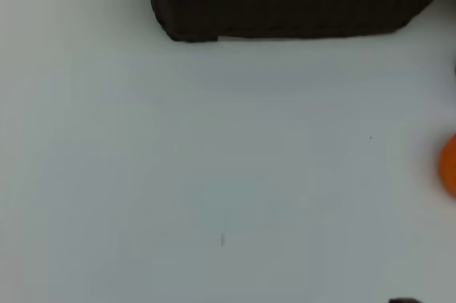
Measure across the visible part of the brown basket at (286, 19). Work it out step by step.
Actual size ≈ 23.5 cm
Edges: (157, 21), (409, 21)
Apparent size = 409 - 157 = 252 px
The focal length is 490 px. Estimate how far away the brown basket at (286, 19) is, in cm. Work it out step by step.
Distance from the camera = focal length * actual size / apparent size = 490 * 23.5 / 252 = 45.7 cm
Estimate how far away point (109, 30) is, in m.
0.470
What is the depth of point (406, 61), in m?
0.484
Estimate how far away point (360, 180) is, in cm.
44.1
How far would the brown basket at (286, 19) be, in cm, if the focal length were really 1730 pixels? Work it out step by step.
Distance from the camera = focal length * actual size / apparent size = 1730 * 23.5 / 252 = 161.3 cm
